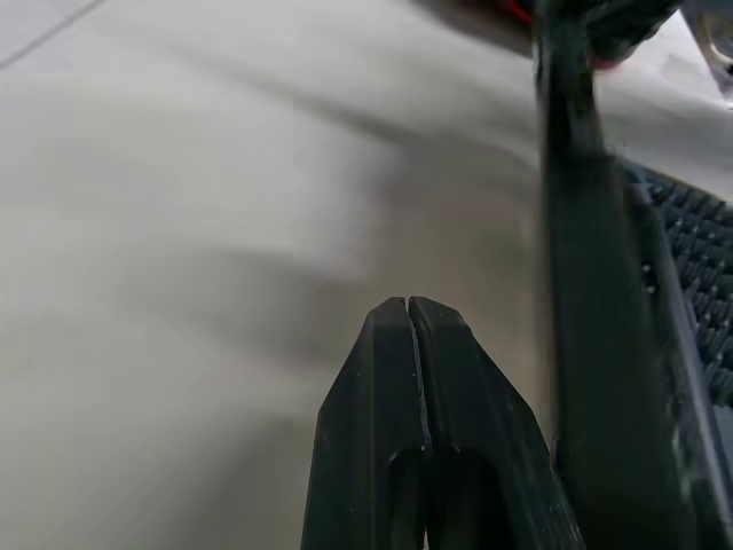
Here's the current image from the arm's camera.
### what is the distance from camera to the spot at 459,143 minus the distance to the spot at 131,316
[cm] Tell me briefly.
Around 8.7 cm deeper.

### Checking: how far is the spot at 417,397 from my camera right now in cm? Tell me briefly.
That's 6.2 cm.

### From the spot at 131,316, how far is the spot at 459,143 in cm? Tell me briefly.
Best guess: 15.5 cm.

